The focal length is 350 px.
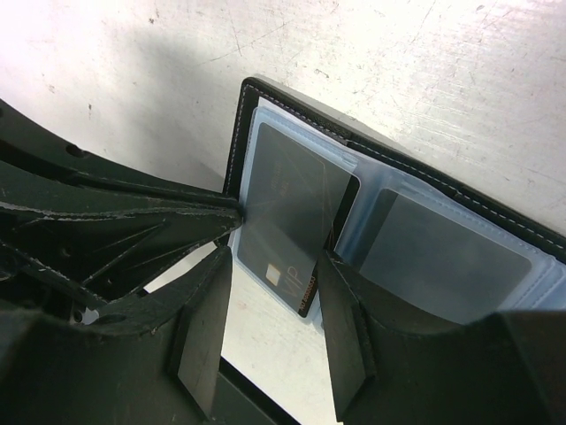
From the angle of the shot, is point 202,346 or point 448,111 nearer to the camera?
point 202,346

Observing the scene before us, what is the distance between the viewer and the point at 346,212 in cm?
14.4

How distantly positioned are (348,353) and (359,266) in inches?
2.77

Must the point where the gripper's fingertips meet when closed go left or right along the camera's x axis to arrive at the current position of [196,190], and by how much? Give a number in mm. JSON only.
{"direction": "left", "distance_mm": 39}

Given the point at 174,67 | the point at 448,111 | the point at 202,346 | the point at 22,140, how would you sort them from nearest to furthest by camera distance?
the point at 202,346 < the point at 448,111 < the point at 22,140 < the point at 174,67

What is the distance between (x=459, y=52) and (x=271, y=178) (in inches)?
3.50

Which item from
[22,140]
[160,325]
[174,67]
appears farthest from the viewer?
[174,67]

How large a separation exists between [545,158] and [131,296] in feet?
0.613

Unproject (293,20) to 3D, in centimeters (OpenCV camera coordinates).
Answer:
(0.5, -7.5, 13.7)

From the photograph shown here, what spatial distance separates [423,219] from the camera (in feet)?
0.426

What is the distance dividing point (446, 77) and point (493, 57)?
1.4 cm

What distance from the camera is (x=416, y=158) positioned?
12.8 cm

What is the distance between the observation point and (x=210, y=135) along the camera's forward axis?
0.186 metres

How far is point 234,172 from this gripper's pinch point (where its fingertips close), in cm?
5.4

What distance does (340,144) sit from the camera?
138 millimetres

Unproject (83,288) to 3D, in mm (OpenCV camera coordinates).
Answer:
(-93, 36, 163)

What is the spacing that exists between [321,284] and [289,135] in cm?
6.3

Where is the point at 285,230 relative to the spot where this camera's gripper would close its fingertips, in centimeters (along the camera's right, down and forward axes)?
(0.5, -0.9, 1.9)

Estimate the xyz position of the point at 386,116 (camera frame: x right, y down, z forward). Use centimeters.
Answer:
(3.9, -3.5, 12.9)

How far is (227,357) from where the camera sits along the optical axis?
26.4 cm

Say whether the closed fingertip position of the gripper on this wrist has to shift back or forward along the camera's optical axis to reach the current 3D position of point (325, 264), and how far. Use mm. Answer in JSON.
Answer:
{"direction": "back", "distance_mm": 20}

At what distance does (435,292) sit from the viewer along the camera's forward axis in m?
0.138

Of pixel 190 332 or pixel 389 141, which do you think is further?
pixel 389 141

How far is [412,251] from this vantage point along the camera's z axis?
5.38 inches

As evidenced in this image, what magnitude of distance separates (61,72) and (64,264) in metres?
0.172

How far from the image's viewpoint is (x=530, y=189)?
0.111 m
